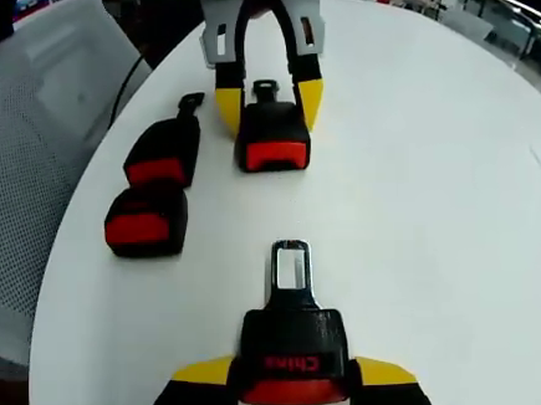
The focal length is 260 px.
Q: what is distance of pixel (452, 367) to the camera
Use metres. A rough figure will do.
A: 0.11 metres.
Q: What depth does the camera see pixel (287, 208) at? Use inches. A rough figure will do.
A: 7 inches.
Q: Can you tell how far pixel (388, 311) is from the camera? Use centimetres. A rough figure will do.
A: 14 centimetres.
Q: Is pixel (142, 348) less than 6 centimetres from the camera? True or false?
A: False.
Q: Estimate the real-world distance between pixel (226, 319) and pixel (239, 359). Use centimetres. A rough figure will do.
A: 4 centimetres.
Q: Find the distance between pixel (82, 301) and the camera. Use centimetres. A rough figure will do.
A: 14 centimetres.
